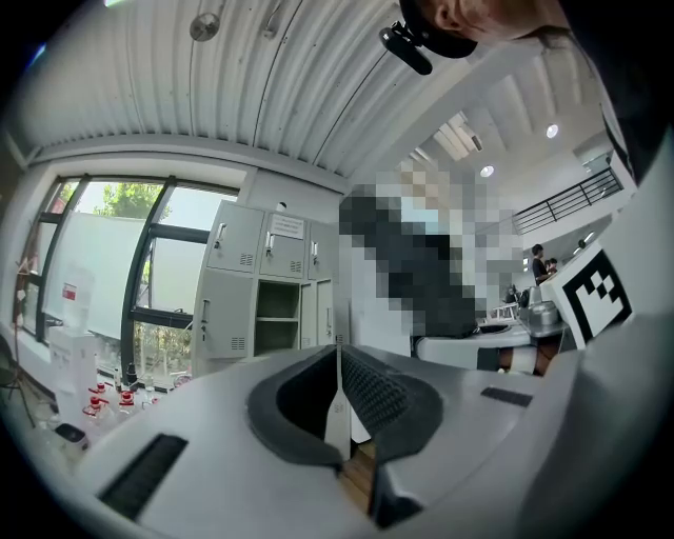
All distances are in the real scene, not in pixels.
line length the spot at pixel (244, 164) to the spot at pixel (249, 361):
1.88 meters
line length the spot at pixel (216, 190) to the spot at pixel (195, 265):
0.96 meters
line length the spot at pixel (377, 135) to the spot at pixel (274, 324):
2.08 meters
